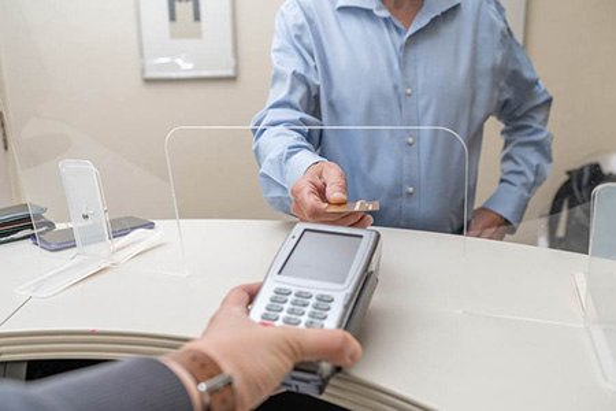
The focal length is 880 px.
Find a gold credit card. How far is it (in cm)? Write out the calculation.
Location: (353, 207)
Edge pixels: (326, 208), (378, 204)
Size in pixels = sqrt((378 - 326)**2 + (208 - 204)**2) = 52 px
Real size ~ 6.9 cm
Depth = focal length * real size / size in pixels = 880 * 6.9 / 52 = 116.8 cm
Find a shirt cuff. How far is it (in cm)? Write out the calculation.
Location: (508, 203)
Edge pixels: (493, 193), (523, 214)
Size in pixels = sqrt((523 - 493)**2 + (214 - 193)**2) = 37 px
Real size ~ 5.7 cm
Depth = focal length * real size / size in pixels = 880 * 5.7 / 37 = 135.6 cm
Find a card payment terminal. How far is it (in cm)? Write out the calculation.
Location: (319, 288)
Edge pixels: (285, 387), (341, 228)
Size in pixels = sqrt((341 - 285)**2 + (387 - 228)**2) = 169 px
Real size ~ 18.2 cm
Depth = focal length * real size / size in pixels = 880 * 18.2 / 169 = 94.8 cm
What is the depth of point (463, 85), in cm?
134.9
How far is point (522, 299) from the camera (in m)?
1.062
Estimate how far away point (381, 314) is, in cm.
102.5
